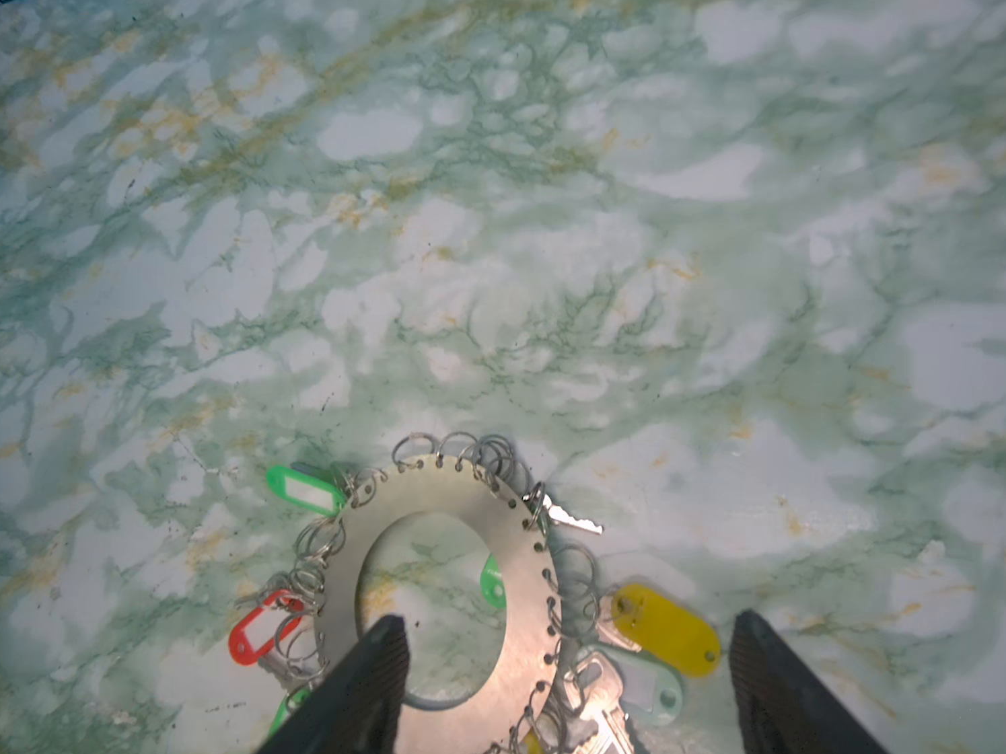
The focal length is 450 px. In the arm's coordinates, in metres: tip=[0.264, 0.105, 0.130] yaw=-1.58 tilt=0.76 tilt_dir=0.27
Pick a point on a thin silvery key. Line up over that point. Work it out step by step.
Thin silvery key: at (599, 692)
Spot straight below the gripper: (628, 566)
Offset right in the picture: about -0.015 m
Offset up in the picture: about -0.050 m
Picture right, in the arm's axes = (cos(yaw), sin(yaw)) = (cos(-1.58), sin(-1.58)) = (-0.009, -1.000)
Picture up, in the arm's axes = (-sin(yaw), cos(yaw)) = (1.000, -0.009)
Move = offset right * picture right + offset up * picture up = -0.015 * (-0.009, -1.000) + (-0.050) * (1.000, -0.009) = (-0.050, 0.015) m
Goal = tip + move = (0.264, 0.105) + (-0.050, 0.015) = (0.214, 0.120) m
Distance to move = sqrt((-0.050)^2 + 0.015^2) = 0.052 m
Already lined up (within 0.02 m)? 0.052 >= 0.02, so no
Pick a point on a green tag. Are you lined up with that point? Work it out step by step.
Green tag: at (303, 490)
Spot straight below the gripper: (628, 566)
Offset right in the picture: about -0.179 m
Offset up in the picture: about 0.033 m
Picture right, in the arm's axes = (cos(yaw), sin(yaw)) = (cos(-1.58), sin(-1.58)) = (-0.009, -1.000)
Picture up, in the arm's axes = (-sin(yaw), cos(yaw)) = (1.000, -0.009)
Move = offset right * picture right + offset up * picture up = -0.179 * (-0.009, -1.000) + 0.033 * (1.000, -0.009) = (0.035, 0.179) m
Goal = tip + move = (0.264, 0.105) + (0.035, 0.179) = (0.299, 0.284) m
Distance to move = sqrt(0.035^2 + 0.179^2) = 0.182 m
Lined up (within 0.02 m)? 0.182 >= 0.02, so no
